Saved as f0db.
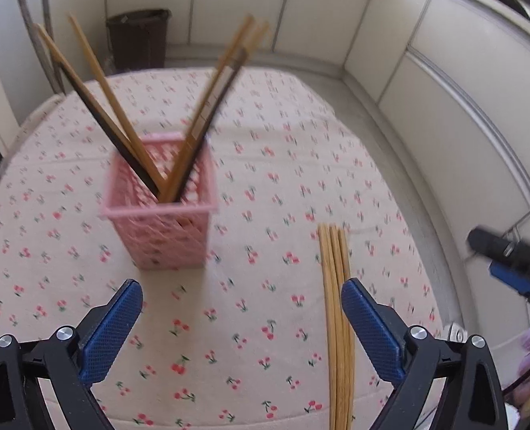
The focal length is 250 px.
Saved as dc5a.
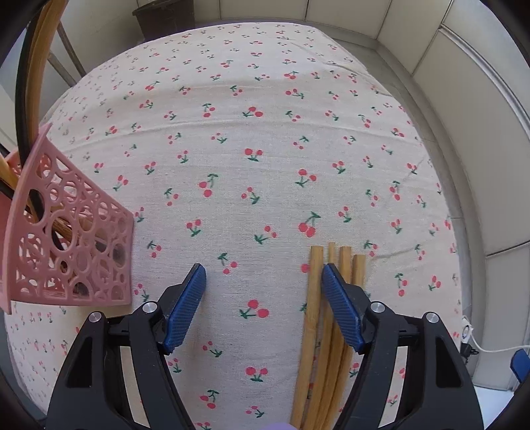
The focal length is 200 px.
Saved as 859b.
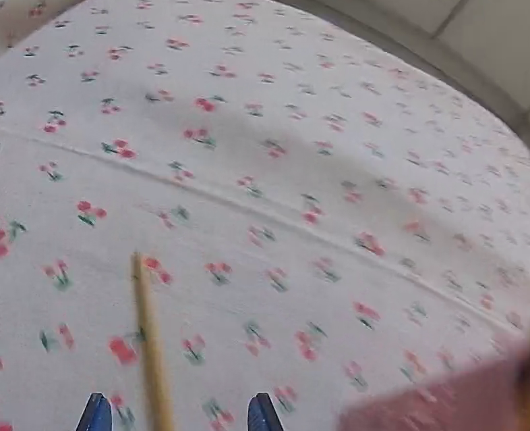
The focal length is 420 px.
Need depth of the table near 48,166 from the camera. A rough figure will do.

Roughly 19 centimeters.

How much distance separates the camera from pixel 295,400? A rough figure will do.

Roughly 18 centimeters.

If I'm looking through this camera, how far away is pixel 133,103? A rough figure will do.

Roughly 23 centimeters.

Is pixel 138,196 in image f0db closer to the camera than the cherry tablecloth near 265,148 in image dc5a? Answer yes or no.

No.

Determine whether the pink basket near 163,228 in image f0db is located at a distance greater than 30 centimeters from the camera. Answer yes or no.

No.

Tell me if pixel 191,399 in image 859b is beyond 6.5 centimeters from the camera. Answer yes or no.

Yes.

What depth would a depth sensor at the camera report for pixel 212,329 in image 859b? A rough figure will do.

Roughly 18 centimeters.

